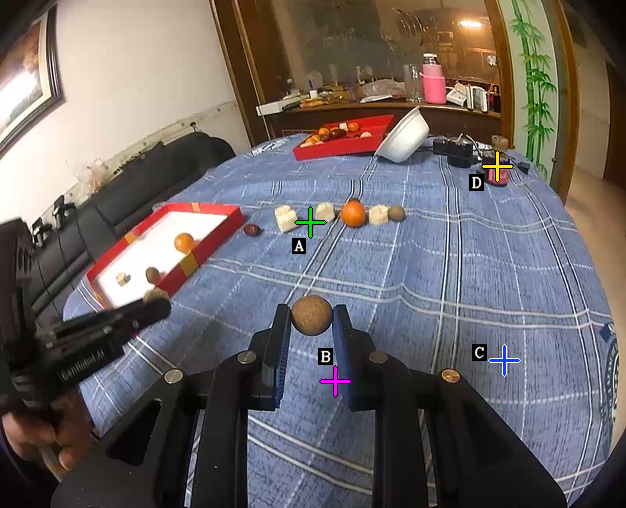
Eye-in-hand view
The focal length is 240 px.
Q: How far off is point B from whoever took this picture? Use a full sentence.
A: From the lens, point B is about 16.4 cm away.
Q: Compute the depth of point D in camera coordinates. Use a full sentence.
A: In this image, the depth of point D is roughly 30.4 cm.
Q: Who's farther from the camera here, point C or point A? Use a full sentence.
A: Comparing point C with point A, the object at greater depth is point A.
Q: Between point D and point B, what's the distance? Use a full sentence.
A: Point D and point B sit about 42.1 cm from each other.
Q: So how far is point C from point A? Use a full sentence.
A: The direct distance between point C and point A works out to 29.3 cm.
